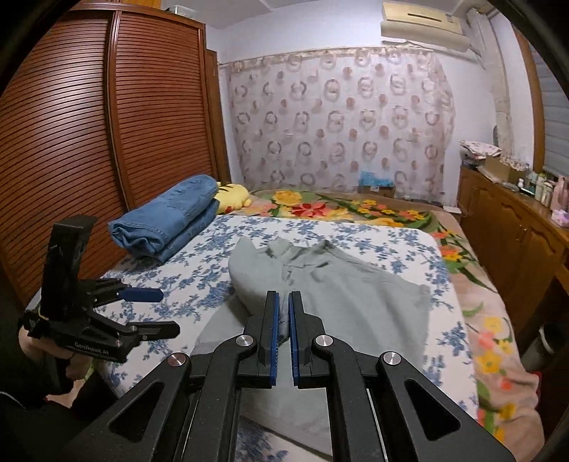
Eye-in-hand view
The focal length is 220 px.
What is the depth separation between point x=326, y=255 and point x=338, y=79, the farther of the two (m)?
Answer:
1.21 metres
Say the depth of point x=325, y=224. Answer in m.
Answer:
0.47 metres
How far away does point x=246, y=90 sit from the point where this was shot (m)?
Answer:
1.88 metres
